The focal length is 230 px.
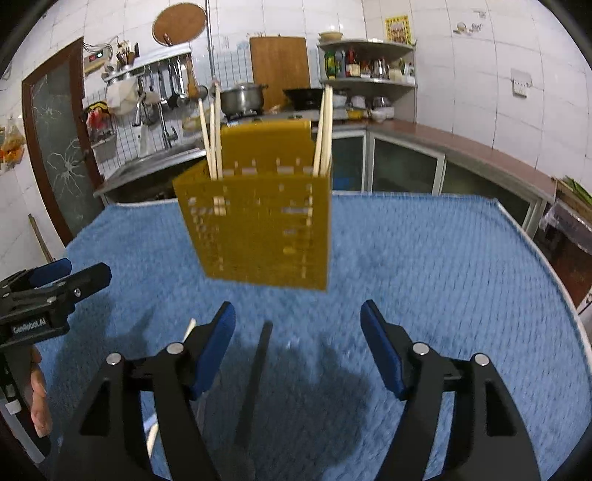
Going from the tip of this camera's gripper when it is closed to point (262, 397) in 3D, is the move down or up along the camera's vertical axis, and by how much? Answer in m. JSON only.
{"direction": "down", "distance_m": 0.088}

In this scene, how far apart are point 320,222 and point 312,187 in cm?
3.3

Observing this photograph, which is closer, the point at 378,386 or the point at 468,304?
the point at 378,386

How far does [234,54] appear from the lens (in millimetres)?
1094

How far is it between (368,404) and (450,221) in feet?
1.092

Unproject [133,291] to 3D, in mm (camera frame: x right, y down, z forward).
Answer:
(-226, 67, 251)

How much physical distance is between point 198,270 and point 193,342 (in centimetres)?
22.1

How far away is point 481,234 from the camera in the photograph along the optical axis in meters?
0.297

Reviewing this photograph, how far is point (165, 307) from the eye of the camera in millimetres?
232

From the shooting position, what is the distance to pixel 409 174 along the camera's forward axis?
1.079 meters

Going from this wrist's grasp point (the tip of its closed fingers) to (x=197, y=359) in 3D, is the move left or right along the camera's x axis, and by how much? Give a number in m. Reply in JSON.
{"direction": "left", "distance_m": 0.037}

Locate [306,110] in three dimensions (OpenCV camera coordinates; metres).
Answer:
(0.055, -0.733, 1.111)

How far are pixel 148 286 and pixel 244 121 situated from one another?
38.46 inches

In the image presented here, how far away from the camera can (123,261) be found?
0.304 metres

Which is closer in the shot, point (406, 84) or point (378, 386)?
point (378, 386)

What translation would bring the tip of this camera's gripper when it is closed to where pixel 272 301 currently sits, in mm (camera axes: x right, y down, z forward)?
(-27, 25, 107)

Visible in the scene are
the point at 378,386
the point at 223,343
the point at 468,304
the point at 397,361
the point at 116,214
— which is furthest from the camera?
the point at 116,214

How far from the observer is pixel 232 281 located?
0.262m

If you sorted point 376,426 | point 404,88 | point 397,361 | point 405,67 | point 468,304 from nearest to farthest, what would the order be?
point 397,361
point 376,426
point 468,304
point 405,67
point 404,88

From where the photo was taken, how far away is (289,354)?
186 millimetres

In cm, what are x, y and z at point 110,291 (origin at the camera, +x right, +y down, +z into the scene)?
(-27.6, 7.1, 25.0)

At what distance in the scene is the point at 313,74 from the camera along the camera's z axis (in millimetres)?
1397

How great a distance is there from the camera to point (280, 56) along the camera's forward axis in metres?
1.209

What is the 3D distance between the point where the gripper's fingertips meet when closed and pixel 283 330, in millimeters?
92

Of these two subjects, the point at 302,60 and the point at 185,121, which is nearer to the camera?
the point at 185,121

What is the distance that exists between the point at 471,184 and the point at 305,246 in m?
0.982

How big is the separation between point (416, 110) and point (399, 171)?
71.0 centimetres
